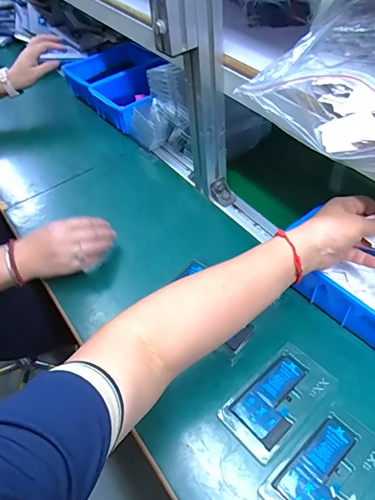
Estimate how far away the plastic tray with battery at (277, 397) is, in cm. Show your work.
Edge pixels: (316, 362), (238, 441)
Real span: about 12.7 cm
Apparent span = sqrt((316 - 238)^2 + (441 - 362)^2) = 111 px
Focal length: about 400 px
Distance = focal length * real span / apparent span = 400 * 12.7 / 111 = 45.8 cm
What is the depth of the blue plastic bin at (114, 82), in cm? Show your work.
Edge pixels: (66, 64), (138, 102)
Real span: about 18.1 cm
Apparent span = sqrt((138 - 66)^2 + (102 - 64)^2) = 81 px
Distance = focal length * real span / apparent span = 400 * 18.1 / 81 = 89.4 cm
